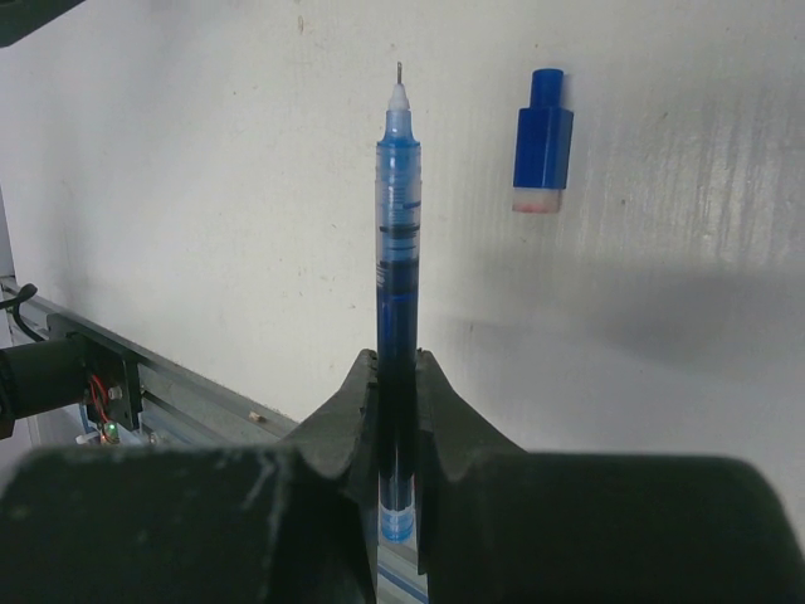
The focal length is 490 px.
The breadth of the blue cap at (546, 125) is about 0.015 m.
